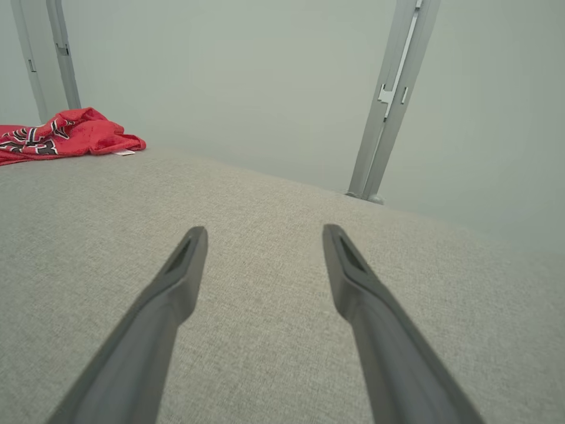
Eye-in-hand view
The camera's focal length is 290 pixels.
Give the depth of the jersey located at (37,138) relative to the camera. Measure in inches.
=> 17.1 inches
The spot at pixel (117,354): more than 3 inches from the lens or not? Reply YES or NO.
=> NO
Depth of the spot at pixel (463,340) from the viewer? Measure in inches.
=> 9.7 inches
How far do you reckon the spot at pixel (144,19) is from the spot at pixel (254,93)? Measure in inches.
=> 15.1 inches
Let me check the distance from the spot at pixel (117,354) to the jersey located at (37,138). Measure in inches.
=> 21.6 inches
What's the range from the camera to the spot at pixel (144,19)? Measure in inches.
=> 30.0 inches
